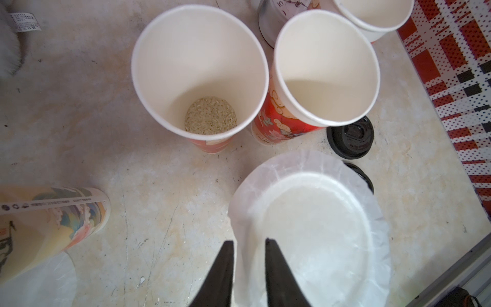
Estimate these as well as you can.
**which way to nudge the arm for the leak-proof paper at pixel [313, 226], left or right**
right

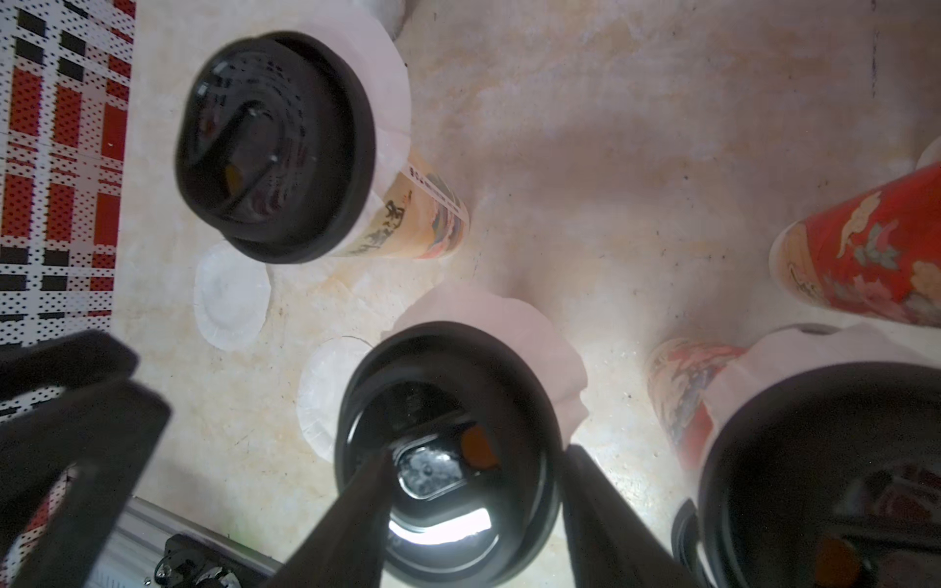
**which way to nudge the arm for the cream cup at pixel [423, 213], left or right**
left

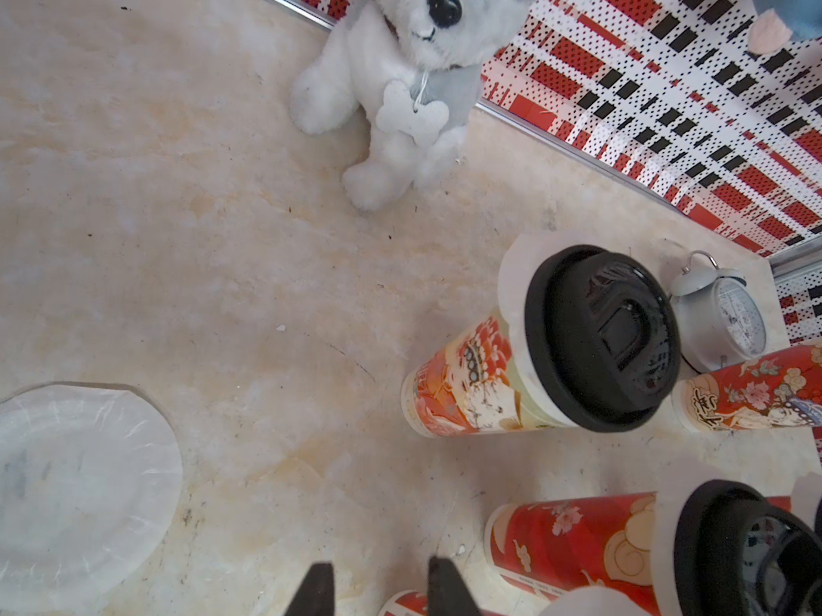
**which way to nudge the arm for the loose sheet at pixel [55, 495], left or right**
left

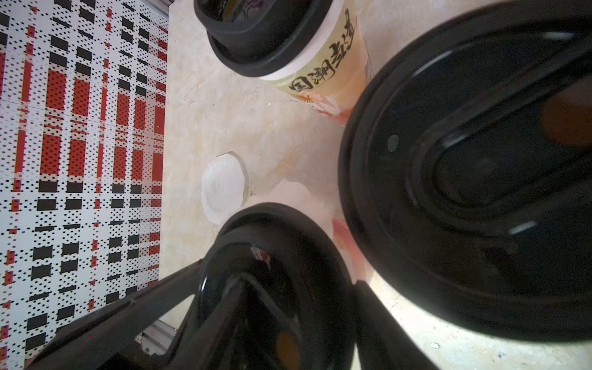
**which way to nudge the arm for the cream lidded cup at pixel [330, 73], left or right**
right

